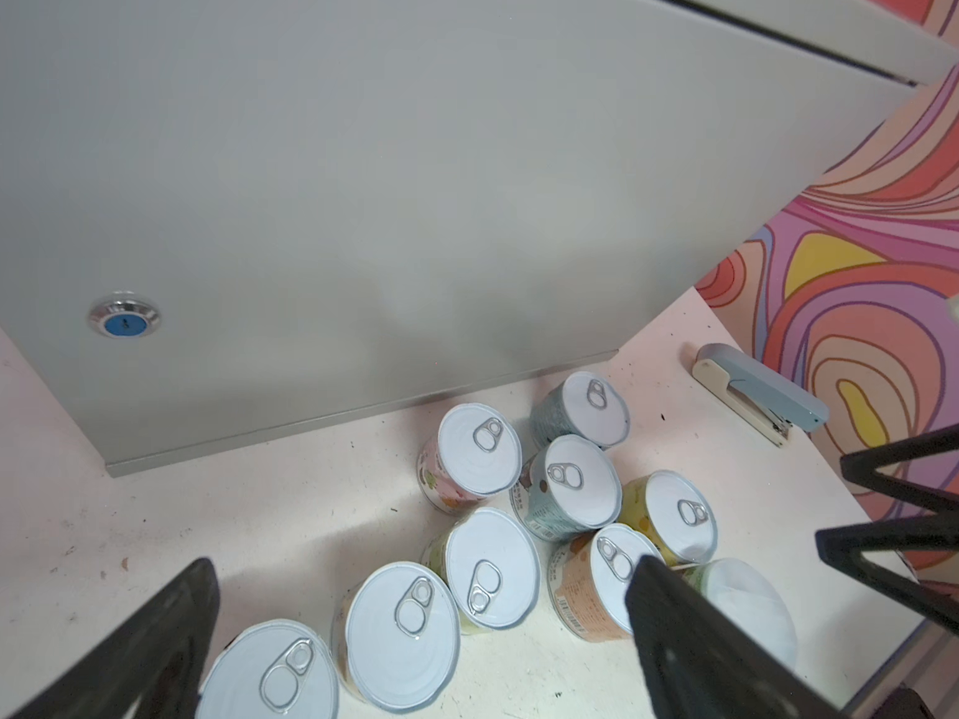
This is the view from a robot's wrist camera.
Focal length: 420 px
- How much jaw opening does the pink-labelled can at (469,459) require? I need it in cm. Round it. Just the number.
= 9
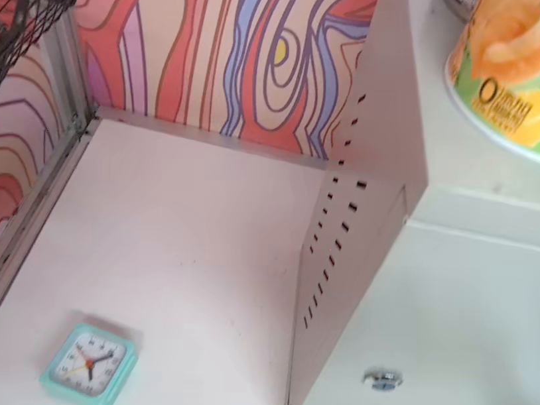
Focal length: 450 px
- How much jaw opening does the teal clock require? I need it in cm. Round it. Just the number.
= 7
